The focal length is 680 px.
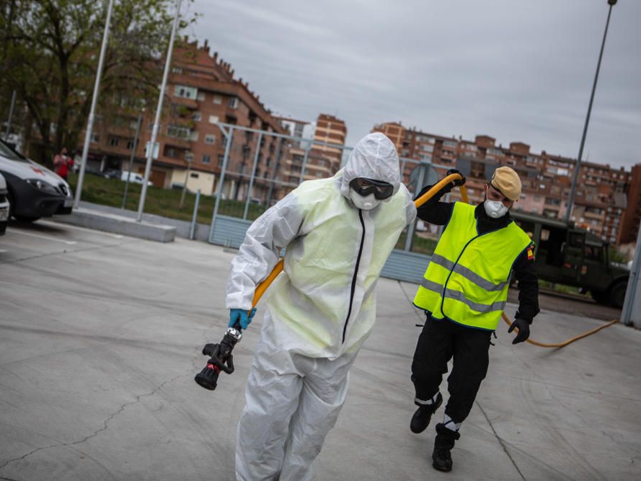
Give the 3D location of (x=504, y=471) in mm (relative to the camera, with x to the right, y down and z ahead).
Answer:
(1190, 1494, 4384)

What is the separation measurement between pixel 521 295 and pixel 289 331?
2.13 metres

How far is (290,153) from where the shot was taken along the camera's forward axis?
1823 cm

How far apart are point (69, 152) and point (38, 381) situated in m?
21.8

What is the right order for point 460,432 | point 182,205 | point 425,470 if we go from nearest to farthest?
point 425,470, point 460,432, point 182,205

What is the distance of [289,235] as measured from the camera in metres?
3.19

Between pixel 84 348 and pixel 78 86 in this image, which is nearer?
pixel 84 348

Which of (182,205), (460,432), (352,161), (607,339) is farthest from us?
(182,205)

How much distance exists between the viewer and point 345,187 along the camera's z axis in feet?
10.5

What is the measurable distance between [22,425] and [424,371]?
2.45m

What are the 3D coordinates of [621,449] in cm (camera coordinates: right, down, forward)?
(233, 162, 523)

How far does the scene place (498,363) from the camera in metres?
8.06

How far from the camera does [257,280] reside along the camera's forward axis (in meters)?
3.12

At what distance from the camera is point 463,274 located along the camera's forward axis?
448 cm

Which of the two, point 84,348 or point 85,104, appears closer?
point 84,348

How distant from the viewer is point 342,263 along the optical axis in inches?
125

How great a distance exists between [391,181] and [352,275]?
49 cm

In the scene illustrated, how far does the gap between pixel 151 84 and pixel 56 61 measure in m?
3.28

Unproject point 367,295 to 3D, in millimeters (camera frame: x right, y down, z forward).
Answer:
(234, 273, 3392)

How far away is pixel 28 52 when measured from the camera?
2246cm

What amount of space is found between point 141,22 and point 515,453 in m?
22.0

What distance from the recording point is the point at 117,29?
22.9m

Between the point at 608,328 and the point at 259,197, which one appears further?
the point at 259,197
